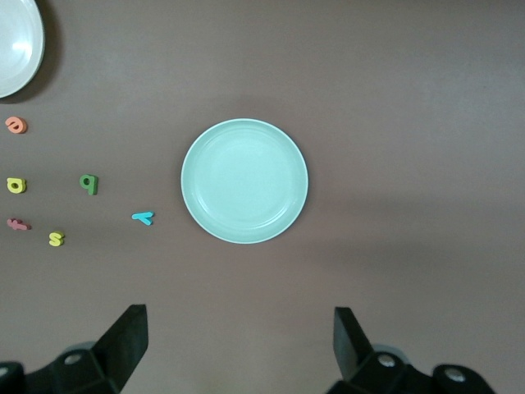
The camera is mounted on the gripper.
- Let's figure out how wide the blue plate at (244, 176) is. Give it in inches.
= 7.8
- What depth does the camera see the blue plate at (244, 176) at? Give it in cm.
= 51.6
